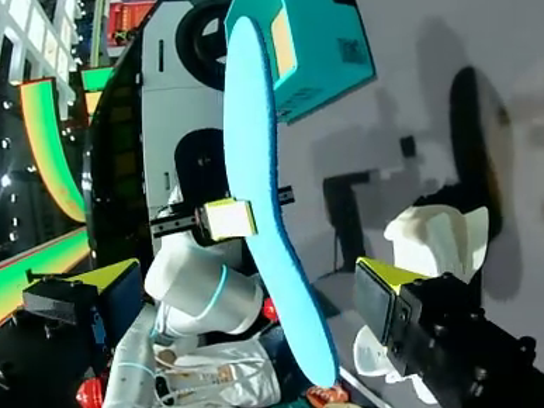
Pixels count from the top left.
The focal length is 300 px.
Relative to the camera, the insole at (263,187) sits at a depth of 6.4 in.
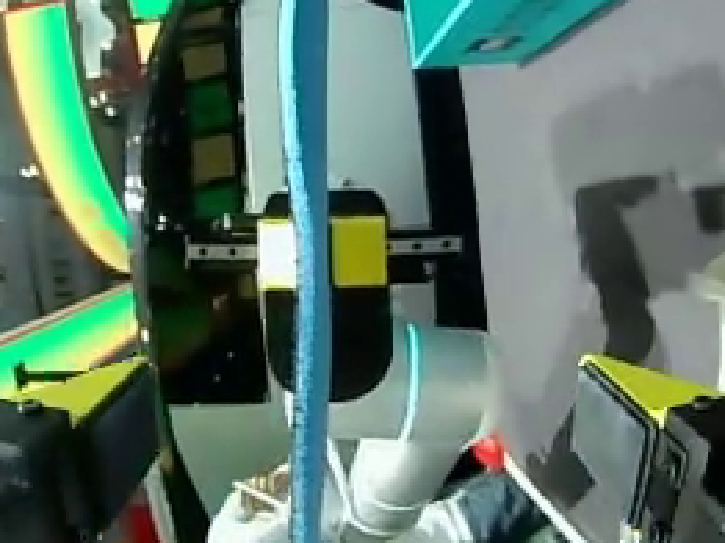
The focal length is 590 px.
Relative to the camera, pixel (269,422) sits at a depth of 109.5 in.
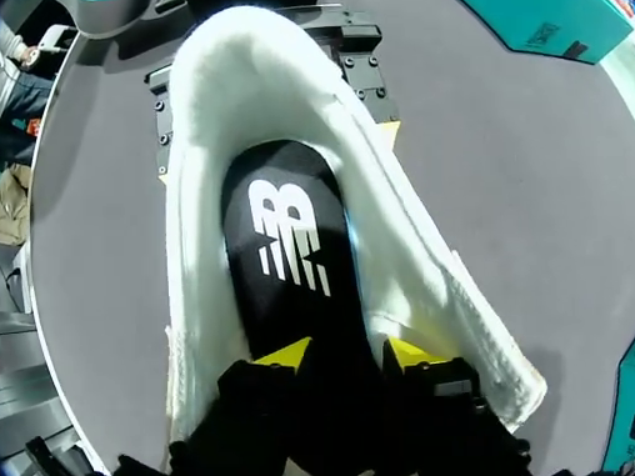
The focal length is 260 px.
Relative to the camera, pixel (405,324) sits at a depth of 3.8 in.
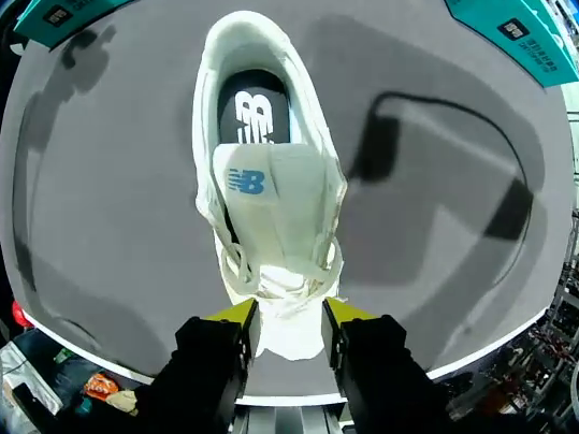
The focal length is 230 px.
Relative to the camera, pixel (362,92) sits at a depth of 8.1 in.
